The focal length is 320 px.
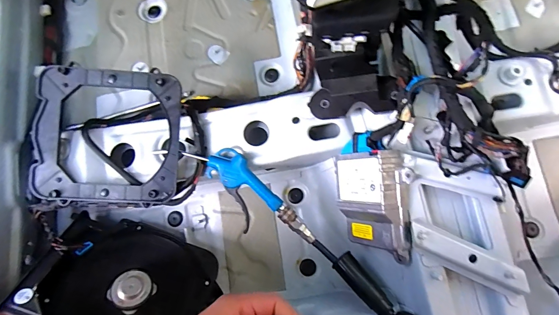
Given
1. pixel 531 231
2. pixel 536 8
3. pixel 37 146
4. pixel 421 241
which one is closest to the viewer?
pixel 421 241

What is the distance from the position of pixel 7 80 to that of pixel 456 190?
0.762 m

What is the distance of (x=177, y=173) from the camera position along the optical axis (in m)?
0.526

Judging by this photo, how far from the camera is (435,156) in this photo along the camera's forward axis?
1.466 feet

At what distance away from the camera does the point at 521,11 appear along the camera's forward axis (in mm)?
663

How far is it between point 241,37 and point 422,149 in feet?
1.375

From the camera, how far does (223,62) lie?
651 millimetres

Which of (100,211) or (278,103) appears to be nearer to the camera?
(278,103)

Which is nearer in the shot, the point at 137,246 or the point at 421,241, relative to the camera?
the point at 421,241

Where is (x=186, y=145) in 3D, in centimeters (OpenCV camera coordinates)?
(-16.1, -2.1, 54.5)

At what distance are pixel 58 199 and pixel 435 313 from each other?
58.1 cm

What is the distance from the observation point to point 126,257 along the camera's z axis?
1.694 ft

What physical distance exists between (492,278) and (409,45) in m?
0.366

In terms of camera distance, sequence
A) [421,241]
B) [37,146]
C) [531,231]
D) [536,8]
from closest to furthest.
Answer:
[421,241] → [37,146] → [531,231] → [536,8]

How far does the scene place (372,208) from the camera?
1.434 ft

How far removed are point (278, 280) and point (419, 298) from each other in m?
0.243

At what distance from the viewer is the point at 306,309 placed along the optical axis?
0.538 m

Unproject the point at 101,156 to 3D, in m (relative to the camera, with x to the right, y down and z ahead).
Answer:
(-0.295, -0.002, 0.522)

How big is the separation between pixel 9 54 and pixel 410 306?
793 mm

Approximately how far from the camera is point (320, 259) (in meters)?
0.583

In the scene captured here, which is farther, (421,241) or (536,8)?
(536,8)

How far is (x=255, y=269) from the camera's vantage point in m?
0.591

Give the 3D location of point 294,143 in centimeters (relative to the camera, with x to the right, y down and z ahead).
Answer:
(2.4, -2.2, 51.7)
